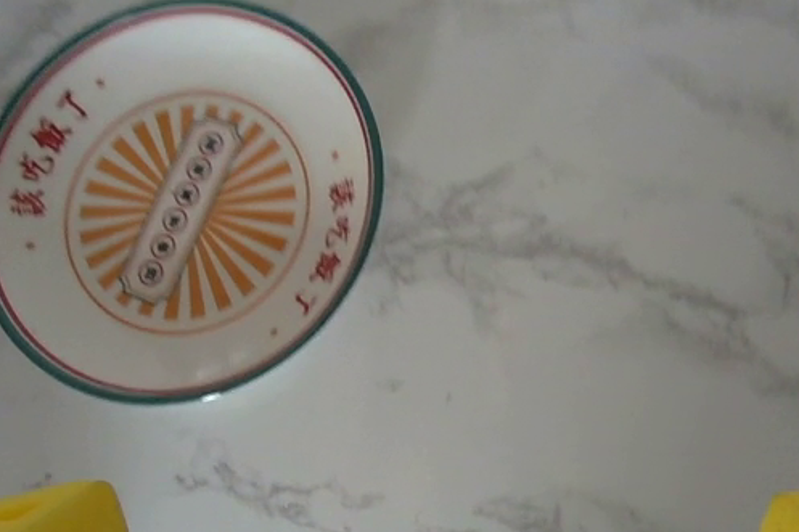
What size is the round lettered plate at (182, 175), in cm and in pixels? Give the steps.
True size ≈ 19.7 cm
Edges: (25, 351), (327, 49)
Size in pixels = √((327 - 25)² + (351 - 49)²) = 427 px
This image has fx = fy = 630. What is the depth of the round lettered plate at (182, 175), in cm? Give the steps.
Distance = focal length × true size / size in pixels = 630 × 19.7 / 427 = 29.1 cm
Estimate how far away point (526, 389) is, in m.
0.284
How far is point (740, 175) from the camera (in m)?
0.293
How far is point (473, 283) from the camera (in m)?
0.295
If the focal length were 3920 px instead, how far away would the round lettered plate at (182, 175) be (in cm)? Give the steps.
Distance = focal length × true size / size in pixels = 3920 × 19.7 / 427 = 180.9 cm
